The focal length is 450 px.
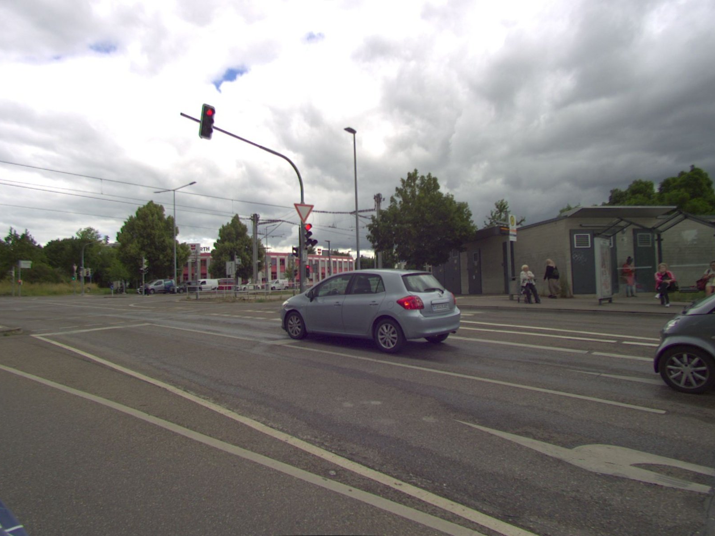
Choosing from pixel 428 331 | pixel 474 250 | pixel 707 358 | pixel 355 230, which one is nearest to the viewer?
pixel 707 358

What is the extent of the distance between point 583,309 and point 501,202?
94.4ft

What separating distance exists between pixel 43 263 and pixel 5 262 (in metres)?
5.39

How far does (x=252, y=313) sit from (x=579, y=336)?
10.7 meters

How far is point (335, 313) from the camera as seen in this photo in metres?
8.88

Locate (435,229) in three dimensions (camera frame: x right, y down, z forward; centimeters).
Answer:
(430, -208, 2507)

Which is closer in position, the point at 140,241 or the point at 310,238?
the point at 310,238

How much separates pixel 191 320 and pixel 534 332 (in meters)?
9.96

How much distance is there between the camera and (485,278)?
87.6ft

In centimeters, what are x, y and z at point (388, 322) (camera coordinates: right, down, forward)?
(55, 96, 809)

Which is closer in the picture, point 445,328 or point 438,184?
point 445,328

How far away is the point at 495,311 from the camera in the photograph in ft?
48.0

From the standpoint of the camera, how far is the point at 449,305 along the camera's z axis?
8.49 meters

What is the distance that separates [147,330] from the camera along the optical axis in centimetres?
1190

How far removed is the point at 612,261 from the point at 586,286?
380 cm

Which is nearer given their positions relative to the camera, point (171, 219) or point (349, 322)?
point (349, 322)

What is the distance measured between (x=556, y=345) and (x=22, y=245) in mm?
83541

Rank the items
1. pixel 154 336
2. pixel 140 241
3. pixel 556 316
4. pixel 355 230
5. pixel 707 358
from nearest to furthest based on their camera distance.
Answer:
1. pixel 707 358
2. pixel 154 336
3. pixel 556 316
4. pixel 355 230
5. pixel 140 241

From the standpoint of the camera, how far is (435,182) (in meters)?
25.8

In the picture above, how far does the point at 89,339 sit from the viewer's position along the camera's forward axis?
33.4 ft

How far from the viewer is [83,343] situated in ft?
30.9

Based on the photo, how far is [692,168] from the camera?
37478 mm

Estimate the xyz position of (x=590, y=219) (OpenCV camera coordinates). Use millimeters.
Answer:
(10111, -2061, 19984)
